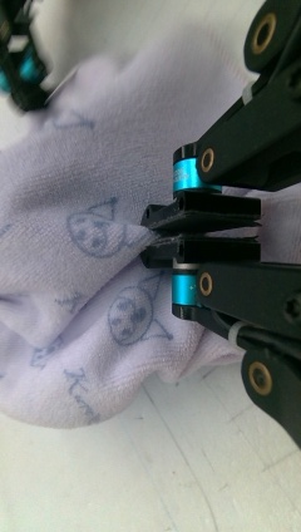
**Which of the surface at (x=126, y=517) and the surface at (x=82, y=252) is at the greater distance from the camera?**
surface at (x=126, y=517)

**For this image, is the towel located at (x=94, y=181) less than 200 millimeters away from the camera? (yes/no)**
Yes

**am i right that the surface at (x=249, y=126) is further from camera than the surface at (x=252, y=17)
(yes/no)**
No

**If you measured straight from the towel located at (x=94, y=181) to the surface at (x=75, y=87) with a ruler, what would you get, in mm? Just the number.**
145

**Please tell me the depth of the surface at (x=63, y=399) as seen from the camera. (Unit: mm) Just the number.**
95

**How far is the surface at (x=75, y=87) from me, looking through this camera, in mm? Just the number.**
211

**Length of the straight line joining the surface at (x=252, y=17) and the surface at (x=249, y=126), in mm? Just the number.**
120

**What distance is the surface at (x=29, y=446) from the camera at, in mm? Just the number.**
194

